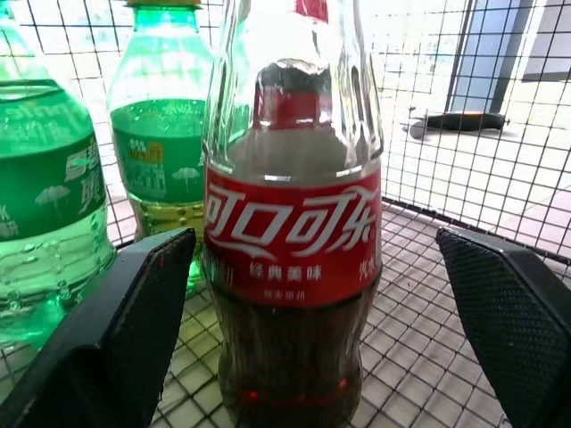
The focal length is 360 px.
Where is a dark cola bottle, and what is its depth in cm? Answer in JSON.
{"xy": [312, 209], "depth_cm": 8.5}
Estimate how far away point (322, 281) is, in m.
0.092
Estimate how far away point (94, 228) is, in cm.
13.9
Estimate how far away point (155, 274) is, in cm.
7.6
